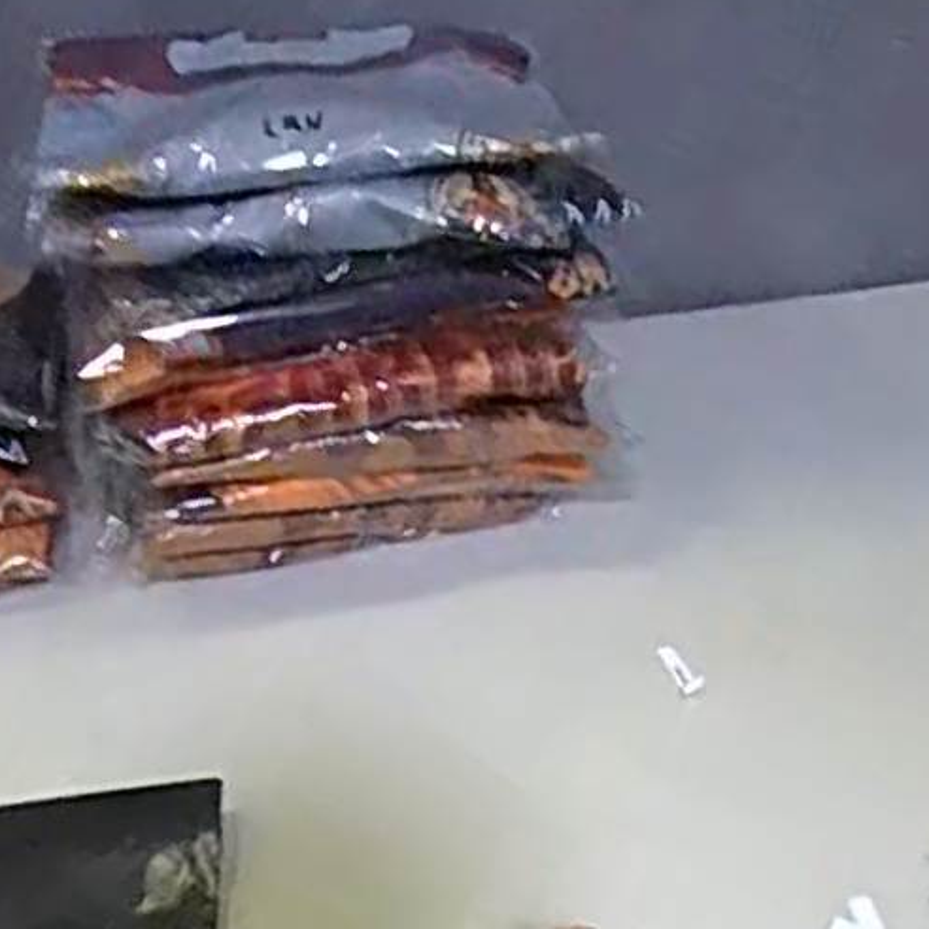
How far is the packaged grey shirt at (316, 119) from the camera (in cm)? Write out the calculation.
Edge pixels: (37, 158), (599, 133)
Real size ≈ 25.6 cm
Apparent size = √((599 − 37)² + (158 − 133)²) = 563 px
Focal length ≈ 1270 px
Distance from the camera = focal length × real size ÷ apparent size = 1270 × 25.6 ÷ 563 = 57.7 cm
